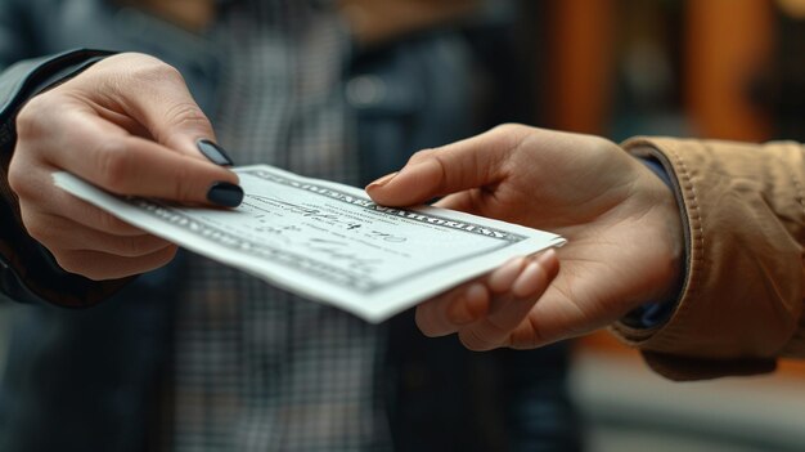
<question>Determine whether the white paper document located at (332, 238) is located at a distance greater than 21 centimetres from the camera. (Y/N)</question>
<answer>Y</answer>
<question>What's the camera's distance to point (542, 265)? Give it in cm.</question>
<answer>Roughly 39.7 centimetres from the viewpoint.</answer>
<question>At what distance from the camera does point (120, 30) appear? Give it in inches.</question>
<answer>It's about 23.0 inches away.</answer>
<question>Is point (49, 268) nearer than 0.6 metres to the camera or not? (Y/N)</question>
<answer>Y</answer>
